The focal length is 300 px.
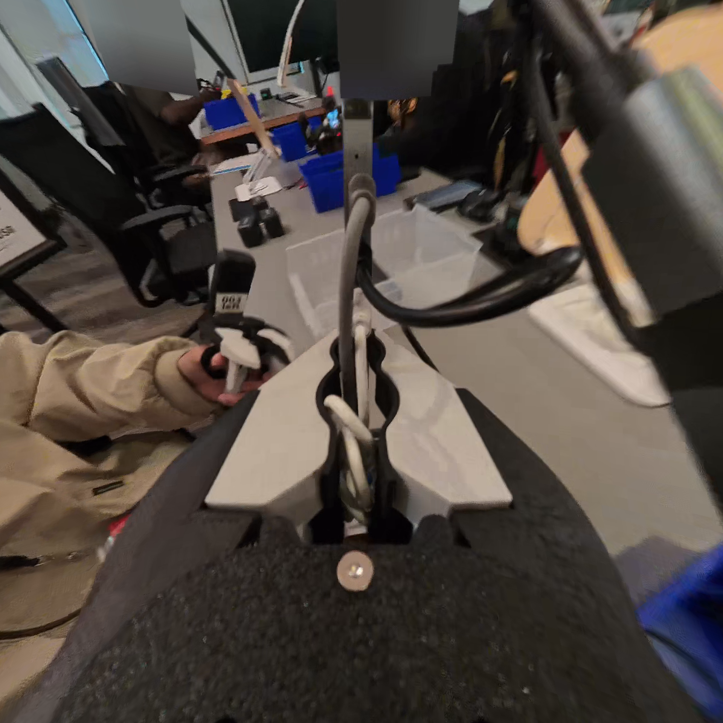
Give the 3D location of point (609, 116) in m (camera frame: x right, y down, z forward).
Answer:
(0.049, -0.049, 0.061)

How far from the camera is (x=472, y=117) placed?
44.38 inches

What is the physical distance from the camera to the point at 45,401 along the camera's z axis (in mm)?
383

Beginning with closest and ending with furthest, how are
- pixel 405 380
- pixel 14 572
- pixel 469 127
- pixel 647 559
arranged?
pixel 405 380 < pixel 647 559 < pixel 14 572 < pixel 469 127

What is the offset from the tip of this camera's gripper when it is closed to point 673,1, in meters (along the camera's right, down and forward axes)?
(2.444, -2.799, 2.220)

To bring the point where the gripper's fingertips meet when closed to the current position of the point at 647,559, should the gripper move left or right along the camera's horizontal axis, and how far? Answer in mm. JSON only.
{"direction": "right", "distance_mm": 262}

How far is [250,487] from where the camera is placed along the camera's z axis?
6.7 centimetres

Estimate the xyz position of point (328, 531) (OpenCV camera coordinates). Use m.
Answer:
(-0.032, 0.165, 0.294)

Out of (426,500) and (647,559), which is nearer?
(426,500)

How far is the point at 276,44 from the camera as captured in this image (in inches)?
109.78

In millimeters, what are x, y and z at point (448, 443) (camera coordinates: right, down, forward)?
(22, 21, 77)

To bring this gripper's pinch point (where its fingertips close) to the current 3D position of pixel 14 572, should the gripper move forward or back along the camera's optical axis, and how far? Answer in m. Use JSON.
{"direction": "forward", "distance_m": 0.148}

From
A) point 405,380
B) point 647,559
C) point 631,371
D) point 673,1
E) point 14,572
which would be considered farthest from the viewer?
point 673,1

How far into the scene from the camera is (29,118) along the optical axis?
1.002 meters

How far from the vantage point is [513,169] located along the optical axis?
4.351ft

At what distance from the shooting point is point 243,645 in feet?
0.138

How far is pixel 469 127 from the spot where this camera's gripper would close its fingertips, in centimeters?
137.7

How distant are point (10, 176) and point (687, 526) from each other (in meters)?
5.320

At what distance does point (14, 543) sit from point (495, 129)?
5.372ft

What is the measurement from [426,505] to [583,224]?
115mm

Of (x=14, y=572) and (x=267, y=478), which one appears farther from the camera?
(x=14, y=572)

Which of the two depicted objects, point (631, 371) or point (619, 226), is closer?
point (619, 226)

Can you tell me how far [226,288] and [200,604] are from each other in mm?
391

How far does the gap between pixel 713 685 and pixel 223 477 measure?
1.276 feet

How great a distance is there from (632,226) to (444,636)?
8.2 cm

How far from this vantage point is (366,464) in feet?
0.315

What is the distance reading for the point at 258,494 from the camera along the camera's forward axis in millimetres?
65
